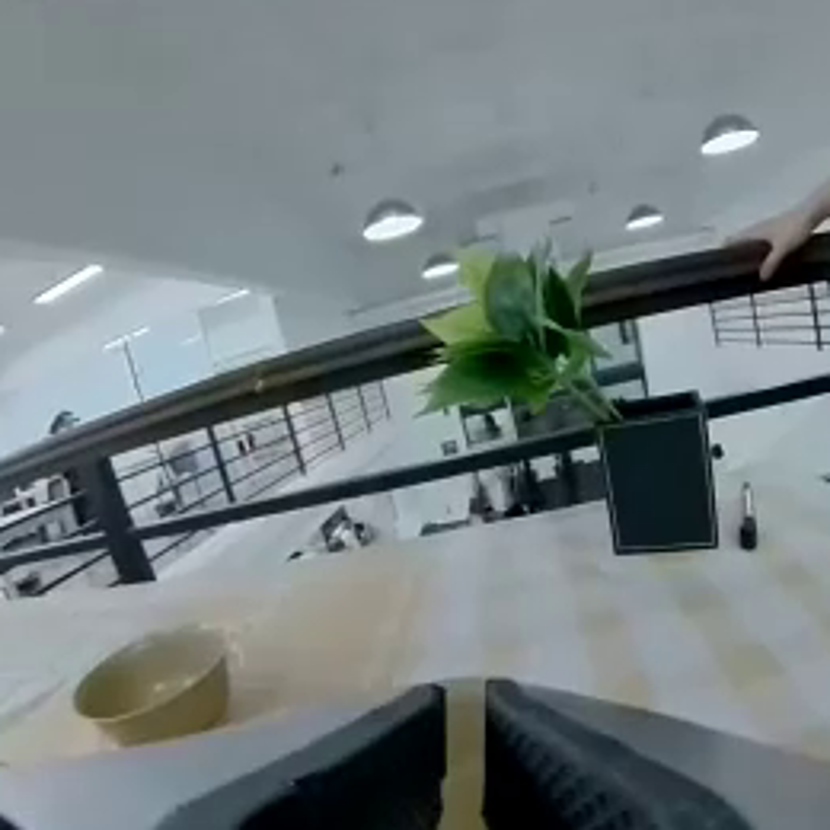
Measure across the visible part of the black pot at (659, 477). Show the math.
Physical span ≈ 8.6 cm
Edge pixels: (604, 482), (711, 469)
Span in pixels = √((711 - 604)² + (482 - 469)²) = 108 px
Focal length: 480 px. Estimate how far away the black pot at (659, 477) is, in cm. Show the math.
Depth = focal length × physical span / span in pixels = 480 × 8.6 / 108 = 38.2 cm
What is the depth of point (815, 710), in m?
0.183
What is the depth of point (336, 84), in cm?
311.2
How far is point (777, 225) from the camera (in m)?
0.603
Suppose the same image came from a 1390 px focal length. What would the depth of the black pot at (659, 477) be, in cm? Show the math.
Depth = focal length × physical span / span in pixels = 1390 × 8.6 / 108 = 110.7 cm
